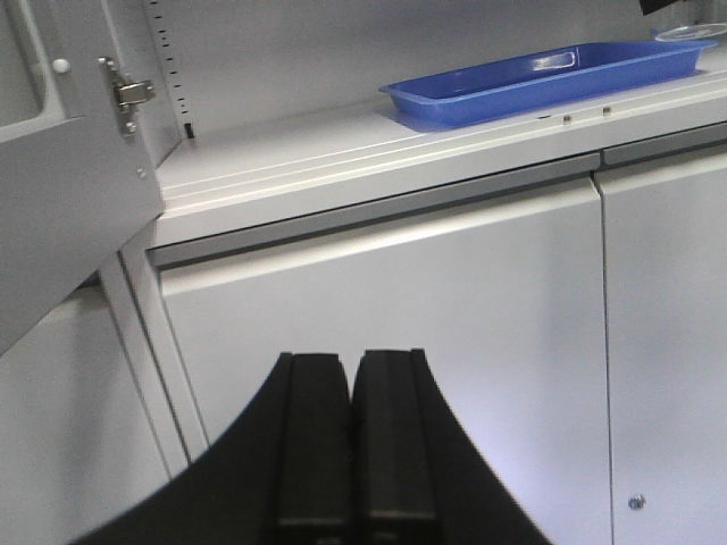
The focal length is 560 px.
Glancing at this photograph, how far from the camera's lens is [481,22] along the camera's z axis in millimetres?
922

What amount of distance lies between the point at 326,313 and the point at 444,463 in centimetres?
44.4

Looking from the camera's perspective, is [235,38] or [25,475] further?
[235,38]

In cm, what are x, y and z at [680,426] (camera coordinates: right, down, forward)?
(38.0, 20.7, 65.3)

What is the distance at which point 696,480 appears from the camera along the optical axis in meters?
0.685

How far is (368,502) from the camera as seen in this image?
0.073 m

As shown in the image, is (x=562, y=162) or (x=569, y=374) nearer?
(x=562, y=162)

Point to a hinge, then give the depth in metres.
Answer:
(127, 93), 0.449 metres

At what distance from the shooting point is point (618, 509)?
2.223 feet

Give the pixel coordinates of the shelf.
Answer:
(297, 141)

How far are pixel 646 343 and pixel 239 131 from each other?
2.028 ft

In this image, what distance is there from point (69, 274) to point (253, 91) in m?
0.628

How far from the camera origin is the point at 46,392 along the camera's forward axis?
0.505 meters

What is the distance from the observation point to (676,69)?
2.013 ft

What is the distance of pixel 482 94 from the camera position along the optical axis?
56.1 centimetres

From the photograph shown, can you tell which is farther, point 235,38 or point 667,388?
point 235,38

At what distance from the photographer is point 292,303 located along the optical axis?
523 mm

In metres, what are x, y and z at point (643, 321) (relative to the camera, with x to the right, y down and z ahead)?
(0.306, 0.078, 0.593)

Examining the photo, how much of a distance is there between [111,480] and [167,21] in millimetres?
643
